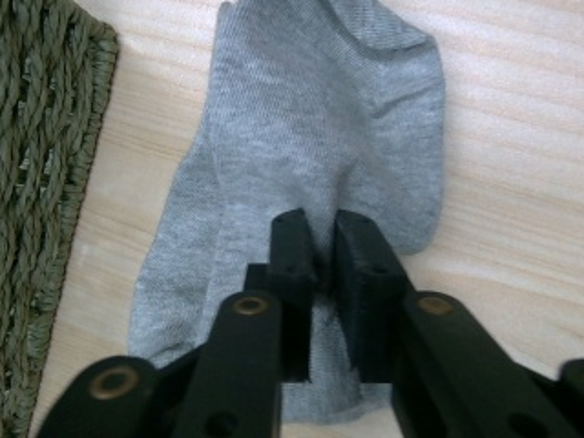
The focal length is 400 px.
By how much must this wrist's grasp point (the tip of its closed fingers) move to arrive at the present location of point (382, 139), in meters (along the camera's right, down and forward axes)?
(0.019, -0.029, 0.002)

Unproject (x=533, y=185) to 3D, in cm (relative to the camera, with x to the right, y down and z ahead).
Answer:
(7.7, -1.1, 12.8)

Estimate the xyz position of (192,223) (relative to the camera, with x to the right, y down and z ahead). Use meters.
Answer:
(-0.034, 0.002, 0.134)

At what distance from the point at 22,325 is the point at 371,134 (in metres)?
0.14

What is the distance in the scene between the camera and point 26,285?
0.458ft

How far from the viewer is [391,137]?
0.371ft

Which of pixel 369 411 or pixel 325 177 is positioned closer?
pixel 325 177

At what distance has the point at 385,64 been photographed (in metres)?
0.11

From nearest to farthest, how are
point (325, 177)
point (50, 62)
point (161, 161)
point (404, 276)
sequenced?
point (404, 276) < point (325, 177) < point (50, 62) < point (161, 161)

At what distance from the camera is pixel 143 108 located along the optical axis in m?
0.15

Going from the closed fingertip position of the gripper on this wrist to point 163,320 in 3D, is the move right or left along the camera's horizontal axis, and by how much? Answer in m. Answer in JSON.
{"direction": "left", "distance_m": 0.051}

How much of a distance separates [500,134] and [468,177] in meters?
0.02

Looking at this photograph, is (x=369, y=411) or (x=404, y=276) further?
(x=369, y=411)

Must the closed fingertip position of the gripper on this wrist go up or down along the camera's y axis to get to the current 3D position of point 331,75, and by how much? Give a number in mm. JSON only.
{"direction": "up", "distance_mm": 45}

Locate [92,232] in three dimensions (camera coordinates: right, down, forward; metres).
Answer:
(-0.080, 0.005, 0.156)

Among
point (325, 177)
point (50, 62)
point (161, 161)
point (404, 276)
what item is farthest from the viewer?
point (161, 161)

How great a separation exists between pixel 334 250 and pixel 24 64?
0.10m

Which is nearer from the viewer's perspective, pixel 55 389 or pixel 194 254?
pixel 194 254

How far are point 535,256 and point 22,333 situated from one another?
0.600 feet

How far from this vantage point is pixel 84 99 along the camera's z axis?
13.8 cm

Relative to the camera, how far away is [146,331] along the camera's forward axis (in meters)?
0.14

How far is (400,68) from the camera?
107 mm

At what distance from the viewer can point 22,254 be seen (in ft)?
0.43

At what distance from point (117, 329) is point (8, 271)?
46mm

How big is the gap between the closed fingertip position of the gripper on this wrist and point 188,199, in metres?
0.05

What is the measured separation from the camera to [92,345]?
0.16m

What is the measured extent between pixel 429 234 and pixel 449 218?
1.3 cm
